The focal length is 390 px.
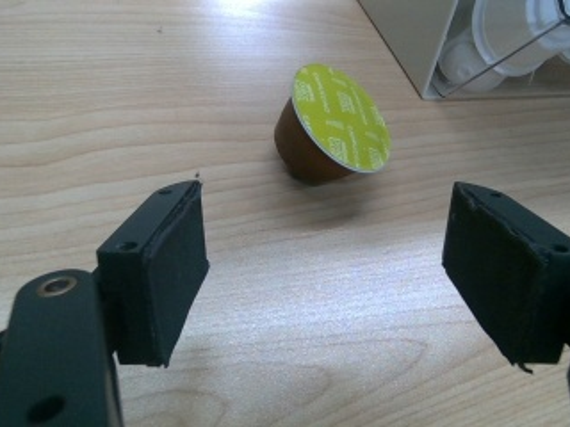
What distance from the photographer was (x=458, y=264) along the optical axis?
0.099m

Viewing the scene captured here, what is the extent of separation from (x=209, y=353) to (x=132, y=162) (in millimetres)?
92

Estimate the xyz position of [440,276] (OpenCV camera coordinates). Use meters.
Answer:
(0.067, 0.027, 0.164)

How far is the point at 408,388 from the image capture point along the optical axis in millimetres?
136

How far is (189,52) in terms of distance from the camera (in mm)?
225

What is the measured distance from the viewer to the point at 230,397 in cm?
12.7

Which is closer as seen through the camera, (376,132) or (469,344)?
(469,344)

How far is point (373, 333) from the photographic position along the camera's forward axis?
0.146 metres

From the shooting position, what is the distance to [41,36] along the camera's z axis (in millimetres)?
214

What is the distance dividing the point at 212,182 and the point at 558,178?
0.192 meters

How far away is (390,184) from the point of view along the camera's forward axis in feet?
0.624

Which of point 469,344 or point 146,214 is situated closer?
point 146,214

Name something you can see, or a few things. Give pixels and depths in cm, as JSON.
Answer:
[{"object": "lime-green lid", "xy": [332, 125], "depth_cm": 15.3}]

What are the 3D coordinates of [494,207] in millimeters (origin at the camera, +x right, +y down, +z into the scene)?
(49, -1, 87)

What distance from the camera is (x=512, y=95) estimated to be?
24.7 centimetres

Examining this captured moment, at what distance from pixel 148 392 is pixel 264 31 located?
0.713 ft

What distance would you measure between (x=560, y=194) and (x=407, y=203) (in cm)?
9.5

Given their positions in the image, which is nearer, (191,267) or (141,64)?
(191,267)
